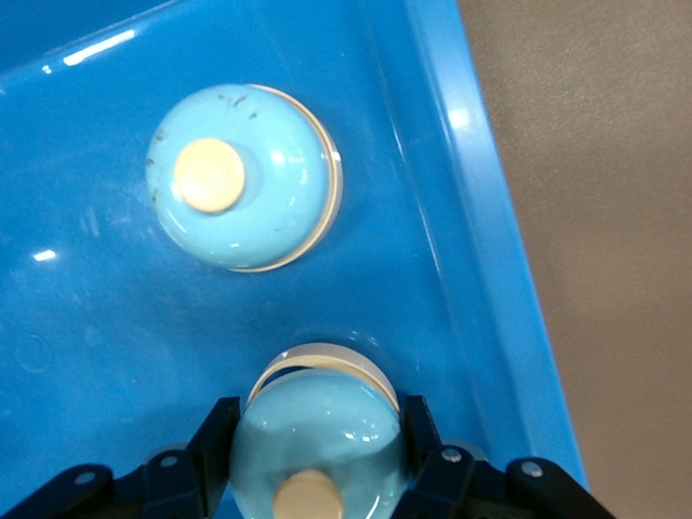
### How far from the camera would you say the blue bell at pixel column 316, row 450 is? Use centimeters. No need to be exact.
Depth: 12 centimeters.

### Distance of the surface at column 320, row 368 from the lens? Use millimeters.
Roughly 138 millimeters from the viewpoint.

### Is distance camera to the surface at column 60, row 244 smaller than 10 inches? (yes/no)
Yes.

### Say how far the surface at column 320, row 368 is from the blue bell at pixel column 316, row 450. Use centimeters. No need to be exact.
roughly 3 centimeters

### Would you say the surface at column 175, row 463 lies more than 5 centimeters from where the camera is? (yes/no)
Yes.

